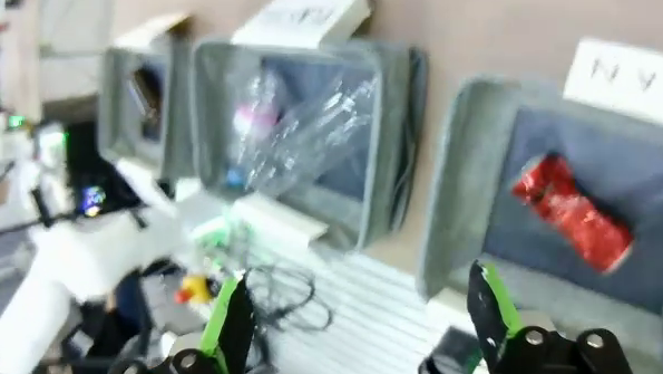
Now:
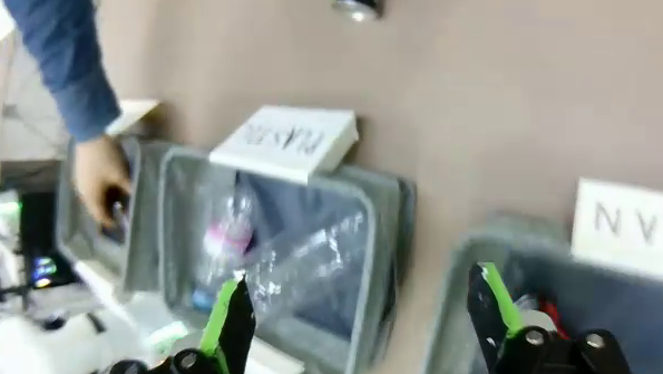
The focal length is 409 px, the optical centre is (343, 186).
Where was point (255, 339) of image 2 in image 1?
[283, 209]
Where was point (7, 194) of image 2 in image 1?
[51, 127]
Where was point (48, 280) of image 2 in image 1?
[97, 208]
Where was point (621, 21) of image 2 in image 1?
out of view
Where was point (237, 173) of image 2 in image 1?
[263, 60]
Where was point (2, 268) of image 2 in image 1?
[51, 198]
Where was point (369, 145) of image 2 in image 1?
[381, 21]
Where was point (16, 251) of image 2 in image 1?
[64, 183]
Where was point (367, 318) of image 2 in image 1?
[379, 173]
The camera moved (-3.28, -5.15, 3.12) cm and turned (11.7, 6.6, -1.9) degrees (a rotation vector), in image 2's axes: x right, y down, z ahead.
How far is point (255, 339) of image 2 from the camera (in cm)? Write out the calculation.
Same point in image 1: (283, 209)
Lens distortion: too large to triangulate
Estimated depth ~ 46.6 cm
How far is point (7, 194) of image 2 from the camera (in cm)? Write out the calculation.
Same point in image 1: (51, 127)
Lens distortion: too large to triangulate
Estimated depth ~ 123.8 cm
